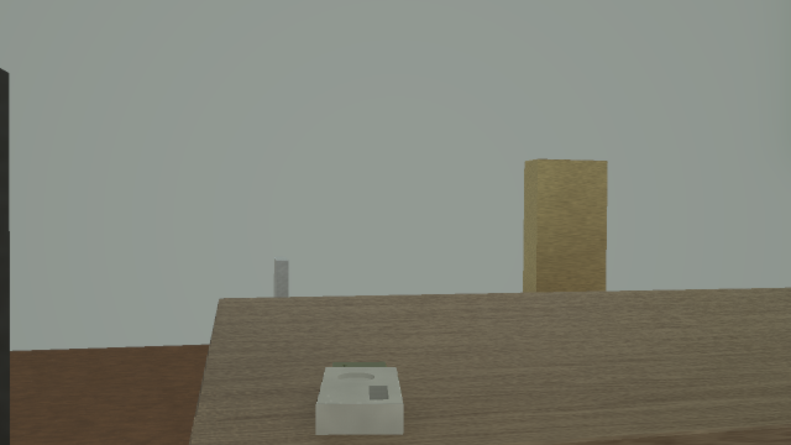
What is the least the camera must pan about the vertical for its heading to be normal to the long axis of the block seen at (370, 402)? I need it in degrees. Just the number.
88

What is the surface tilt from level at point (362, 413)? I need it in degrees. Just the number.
90

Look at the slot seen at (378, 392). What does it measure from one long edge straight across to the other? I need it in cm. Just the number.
1.5

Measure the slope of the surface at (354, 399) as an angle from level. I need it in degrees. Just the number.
2

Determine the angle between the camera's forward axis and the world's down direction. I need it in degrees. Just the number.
89

